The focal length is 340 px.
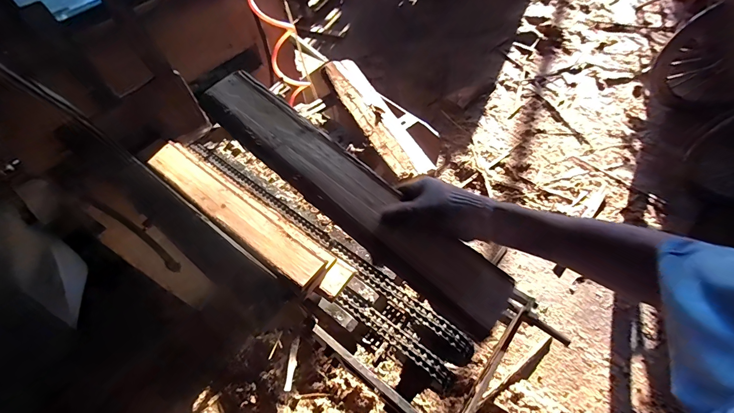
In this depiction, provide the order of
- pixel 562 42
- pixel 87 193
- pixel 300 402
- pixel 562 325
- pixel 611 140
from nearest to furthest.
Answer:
pixel 87 193 → pixel 300 402 → pixel 562 325 → pixel 611 140 → pixel 562 42

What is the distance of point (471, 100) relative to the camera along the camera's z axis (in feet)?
7.159

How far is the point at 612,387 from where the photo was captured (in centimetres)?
121.0

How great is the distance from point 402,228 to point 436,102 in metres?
1.777

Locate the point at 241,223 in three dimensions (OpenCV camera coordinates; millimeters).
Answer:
(-222, 30, 603)

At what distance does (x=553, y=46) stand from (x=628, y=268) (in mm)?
2535

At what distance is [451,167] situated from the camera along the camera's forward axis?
6.113 ft

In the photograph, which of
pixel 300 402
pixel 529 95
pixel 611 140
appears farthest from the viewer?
pixel 529 95

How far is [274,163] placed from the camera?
1.493 feet

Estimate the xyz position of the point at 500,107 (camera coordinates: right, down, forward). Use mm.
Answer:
(825, -615, 2114)

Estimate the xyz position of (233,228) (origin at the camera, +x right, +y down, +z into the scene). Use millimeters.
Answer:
(-234, 39, 596)

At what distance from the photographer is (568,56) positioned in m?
2.304

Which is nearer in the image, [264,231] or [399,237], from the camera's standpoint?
[399,237]

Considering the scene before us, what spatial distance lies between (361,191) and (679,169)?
6.271 feet

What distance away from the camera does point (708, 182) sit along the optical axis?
5.351 ft

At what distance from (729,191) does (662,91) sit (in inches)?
28.96

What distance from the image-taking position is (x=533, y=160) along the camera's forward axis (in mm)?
1857

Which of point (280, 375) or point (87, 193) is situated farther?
point (280, 375)

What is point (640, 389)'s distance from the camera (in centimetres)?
118.6

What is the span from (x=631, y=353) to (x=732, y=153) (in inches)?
33.57

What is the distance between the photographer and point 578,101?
2.127 m

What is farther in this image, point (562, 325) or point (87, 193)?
point (562, 325)

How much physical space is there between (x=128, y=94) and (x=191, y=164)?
6.49 inches
